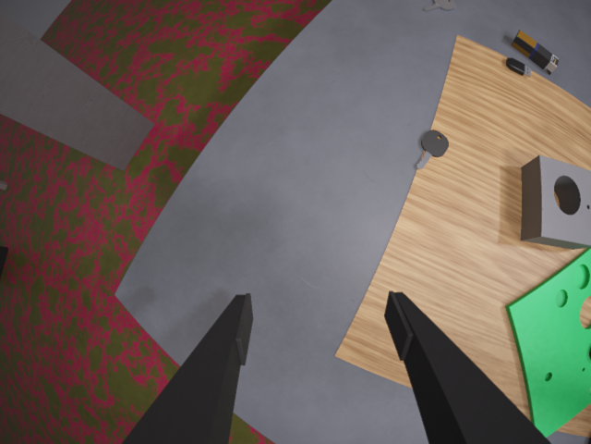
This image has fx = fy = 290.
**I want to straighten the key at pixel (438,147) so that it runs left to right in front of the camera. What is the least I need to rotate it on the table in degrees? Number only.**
51

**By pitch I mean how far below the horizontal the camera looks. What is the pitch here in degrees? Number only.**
76

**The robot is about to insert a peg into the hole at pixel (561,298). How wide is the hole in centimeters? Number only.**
1.8

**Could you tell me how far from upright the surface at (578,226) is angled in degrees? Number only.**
90

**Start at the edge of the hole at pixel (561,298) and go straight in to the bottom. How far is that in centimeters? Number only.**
0.4

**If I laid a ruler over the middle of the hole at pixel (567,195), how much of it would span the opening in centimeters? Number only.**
3.6

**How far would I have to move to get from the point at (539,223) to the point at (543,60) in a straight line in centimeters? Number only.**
21.1

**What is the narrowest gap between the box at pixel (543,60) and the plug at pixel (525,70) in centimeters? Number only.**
2.3

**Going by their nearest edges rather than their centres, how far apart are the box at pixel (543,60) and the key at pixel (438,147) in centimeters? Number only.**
17.9

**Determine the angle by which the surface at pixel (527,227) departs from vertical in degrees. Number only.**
0

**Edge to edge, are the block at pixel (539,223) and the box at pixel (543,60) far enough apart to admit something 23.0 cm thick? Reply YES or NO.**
NO.

